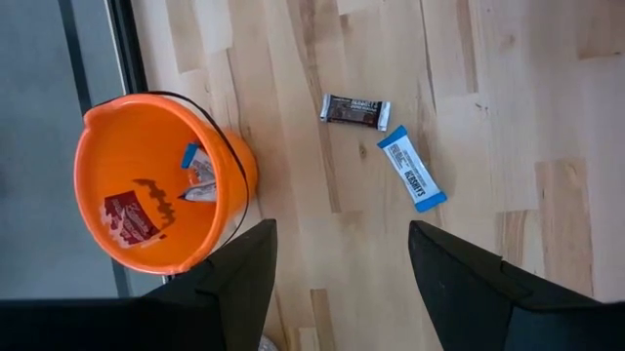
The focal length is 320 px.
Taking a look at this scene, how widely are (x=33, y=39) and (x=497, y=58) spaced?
81.00 inches

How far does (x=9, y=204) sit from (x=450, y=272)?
238.2 cm

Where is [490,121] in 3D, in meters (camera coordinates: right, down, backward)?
(0.181, -0.059, -0.324)

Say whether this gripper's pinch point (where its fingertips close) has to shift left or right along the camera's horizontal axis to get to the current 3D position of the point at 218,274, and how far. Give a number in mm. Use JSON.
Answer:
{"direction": "left", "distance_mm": 31}

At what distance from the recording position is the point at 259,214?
0.409 m

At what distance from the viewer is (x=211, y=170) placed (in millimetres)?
378

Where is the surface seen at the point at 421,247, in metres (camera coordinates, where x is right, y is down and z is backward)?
(0.032, 0.021, -0.095)

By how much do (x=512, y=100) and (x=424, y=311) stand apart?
25.1 centimetres

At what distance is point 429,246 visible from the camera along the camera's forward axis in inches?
3.54

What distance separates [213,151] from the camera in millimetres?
265

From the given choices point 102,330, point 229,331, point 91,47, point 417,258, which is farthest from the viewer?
point 91,47

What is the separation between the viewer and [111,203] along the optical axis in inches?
13.08

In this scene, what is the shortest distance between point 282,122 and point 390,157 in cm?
13.5

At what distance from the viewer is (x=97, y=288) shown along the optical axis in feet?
5.426

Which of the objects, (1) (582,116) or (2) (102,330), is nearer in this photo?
(2) (102,330)

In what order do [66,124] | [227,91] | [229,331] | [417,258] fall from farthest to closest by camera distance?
[66,124], [227,91], [417,258], [229,331]

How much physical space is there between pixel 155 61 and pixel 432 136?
0.366m

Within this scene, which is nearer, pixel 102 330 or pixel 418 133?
pixel 102 330

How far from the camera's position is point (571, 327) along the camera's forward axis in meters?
0.047

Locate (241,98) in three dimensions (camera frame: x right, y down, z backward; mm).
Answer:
(-92, -99, -394)

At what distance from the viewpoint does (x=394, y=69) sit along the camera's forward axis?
0.343 meters

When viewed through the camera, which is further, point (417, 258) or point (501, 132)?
point (501, 132)

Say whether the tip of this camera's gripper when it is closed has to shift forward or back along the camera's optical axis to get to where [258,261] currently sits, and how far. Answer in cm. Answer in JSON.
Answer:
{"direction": "back", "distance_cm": 2.9}

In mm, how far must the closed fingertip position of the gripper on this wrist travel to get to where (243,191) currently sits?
215

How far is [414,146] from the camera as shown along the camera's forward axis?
1.141 feet

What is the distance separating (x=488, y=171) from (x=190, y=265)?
1.016 ft

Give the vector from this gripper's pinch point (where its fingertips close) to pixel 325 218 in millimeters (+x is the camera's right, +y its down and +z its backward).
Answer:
(3, 30, -276)
